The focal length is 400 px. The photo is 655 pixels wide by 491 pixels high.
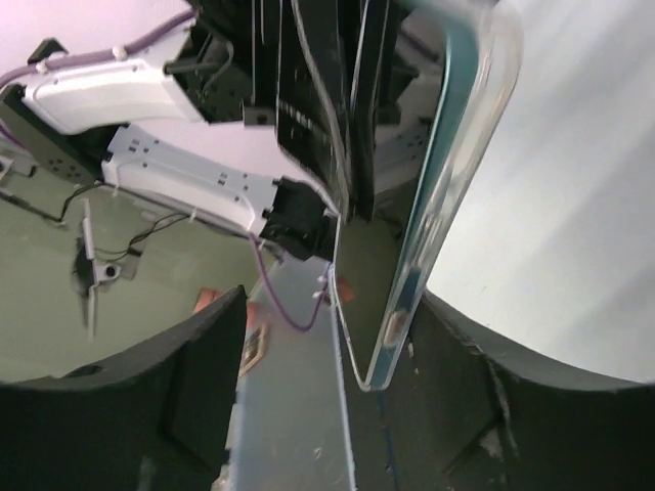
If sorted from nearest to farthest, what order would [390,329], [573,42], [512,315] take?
[390,329] → [512,315] → [573,42]

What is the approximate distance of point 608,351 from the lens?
0.236 metres

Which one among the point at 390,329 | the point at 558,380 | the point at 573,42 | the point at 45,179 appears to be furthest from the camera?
the point at 45,179

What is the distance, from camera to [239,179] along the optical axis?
0.491 meters

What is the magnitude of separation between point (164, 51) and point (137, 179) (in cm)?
18.3

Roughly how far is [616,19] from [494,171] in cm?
14.9

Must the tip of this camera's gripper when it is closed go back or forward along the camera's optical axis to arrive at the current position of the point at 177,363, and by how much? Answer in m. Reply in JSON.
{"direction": "back", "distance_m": 0.068}

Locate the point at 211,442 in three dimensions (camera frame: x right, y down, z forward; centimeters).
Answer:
(-3.1, 5.0, 10.3)

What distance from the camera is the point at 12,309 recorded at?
97.0cm

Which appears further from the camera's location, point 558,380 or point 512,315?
point 512,315

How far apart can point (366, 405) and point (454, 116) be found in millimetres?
384

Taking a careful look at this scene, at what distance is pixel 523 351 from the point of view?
0.086 m

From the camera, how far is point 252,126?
21.9 centimetres

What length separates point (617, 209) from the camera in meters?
0.264

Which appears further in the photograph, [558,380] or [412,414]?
[412,414]

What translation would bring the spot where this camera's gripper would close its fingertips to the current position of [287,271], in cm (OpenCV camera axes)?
(-9.5, 3.4, 71.0)

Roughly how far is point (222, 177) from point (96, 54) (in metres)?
0.175

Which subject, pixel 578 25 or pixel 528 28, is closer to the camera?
pixel 578 25

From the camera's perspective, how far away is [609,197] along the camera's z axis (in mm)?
272

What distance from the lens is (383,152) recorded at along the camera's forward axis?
0.541 feet

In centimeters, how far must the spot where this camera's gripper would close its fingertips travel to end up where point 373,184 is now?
4.7

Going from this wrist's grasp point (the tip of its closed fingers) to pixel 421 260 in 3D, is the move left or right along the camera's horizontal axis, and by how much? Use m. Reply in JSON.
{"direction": "right", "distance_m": 0.028}

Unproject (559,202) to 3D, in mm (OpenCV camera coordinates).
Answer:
(176, -36, 308)

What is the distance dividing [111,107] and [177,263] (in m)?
0.631

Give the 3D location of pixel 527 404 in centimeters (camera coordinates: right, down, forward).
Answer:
(3.0, 2.4, 6.0)

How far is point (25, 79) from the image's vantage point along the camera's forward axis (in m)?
0.377

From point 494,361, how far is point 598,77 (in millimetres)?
344
